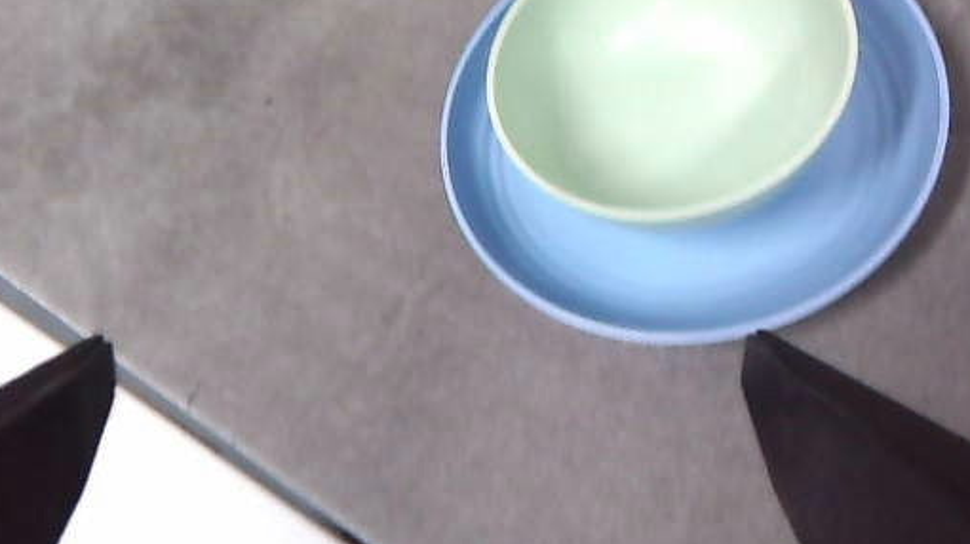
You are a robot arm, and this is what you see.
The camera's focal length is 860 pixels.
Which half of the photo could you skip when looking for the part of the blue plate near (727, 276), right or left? left
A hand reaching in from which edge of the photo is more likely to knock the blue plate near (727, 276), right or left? right
